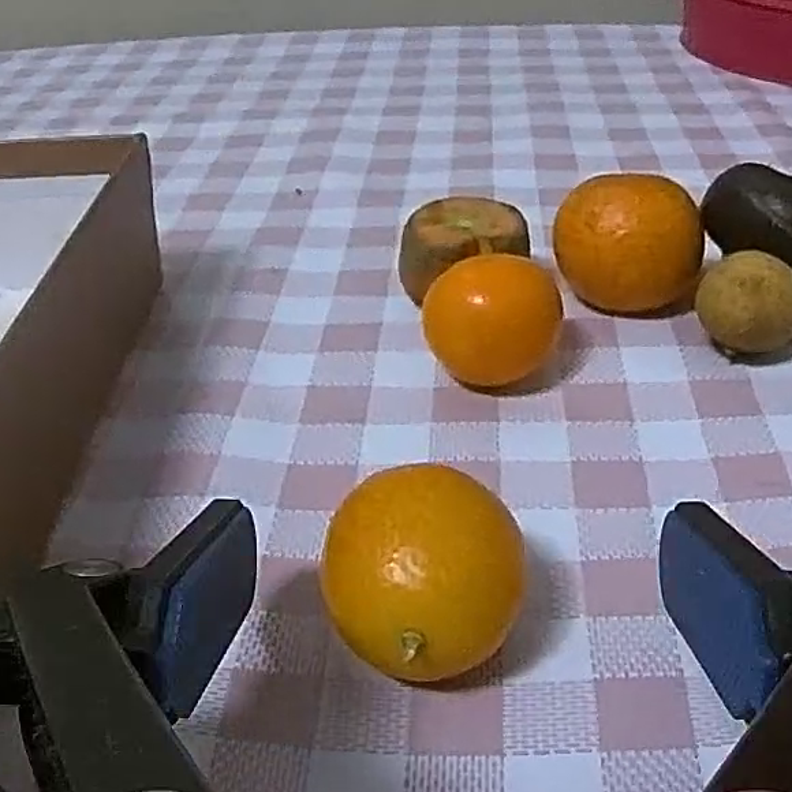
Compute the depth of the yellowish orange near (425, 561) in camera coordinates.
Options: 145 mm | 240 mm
145 mm
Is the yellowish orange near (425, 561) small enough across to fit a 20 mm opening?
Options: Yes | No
No
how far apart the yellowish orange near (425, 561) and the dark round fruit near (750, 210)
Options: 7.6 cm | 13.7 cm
13.7 cm
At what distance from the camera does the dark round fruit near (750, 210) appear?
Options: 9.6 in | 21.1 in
9.6 in
